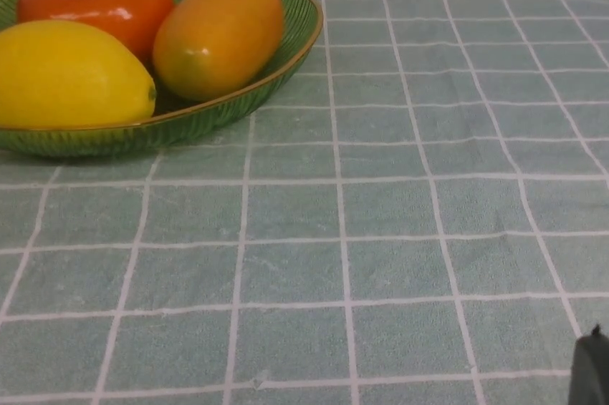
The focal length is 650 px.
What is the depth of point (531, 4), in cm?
52.5
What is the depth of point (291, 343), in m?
0.266
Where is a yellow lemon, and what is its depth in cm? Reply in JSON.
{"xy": [59, 76], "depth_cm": 32.0}
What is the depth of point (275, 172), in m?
0.350
